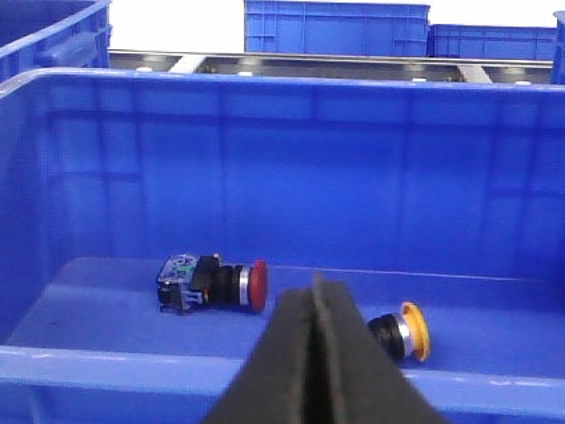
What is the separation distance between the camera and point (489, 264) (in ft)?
1.716

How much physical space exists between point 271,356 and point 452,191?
430mm

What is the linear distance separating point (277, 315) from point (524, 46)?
1.864 m

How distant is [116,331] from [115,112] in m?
0.159

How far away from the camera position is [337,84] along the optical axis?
1.542ft

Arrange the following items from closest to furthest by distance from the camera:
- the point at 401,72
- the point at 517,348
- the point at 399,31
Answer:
the point at 517,348, the point at 401,72, the point at 399,31

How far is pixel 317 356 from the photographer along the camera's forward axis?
94 mm

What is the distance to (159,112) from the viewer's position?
1.609ft

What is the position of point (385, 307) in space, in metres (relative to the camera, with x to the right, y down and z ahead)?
(0.077, 0.071, 0.497)

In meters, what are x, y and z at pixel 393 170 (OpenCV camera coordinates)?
(0.084, -0.032, 0.494)

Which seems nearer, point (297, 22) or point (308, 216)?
point (308, 216)

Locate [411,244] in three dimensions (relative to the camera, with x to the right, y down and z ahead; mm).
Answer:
(102, 26, 521)

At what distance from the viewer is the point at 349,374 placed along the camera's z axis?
3.35 inches

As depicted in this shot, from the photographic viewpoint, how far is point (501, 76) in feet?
3.639

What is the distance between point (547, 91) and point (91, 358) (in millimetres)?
377

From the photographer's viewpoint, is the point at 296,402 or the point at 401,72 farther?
the point at 401,72

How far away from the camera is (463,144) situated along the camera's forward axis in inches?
18.93

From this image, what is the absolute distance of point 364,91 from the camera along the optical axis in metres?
0.469

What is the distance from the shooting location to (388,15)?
146.4 centimetres

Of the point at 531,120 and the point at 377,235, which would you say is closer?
the point at 531,120

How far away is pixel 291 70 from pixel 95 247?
0.683 m

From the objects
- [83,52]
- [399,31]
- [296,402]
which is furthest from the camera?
[399,31]

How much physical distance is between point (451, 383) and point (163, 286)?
12.58 inches
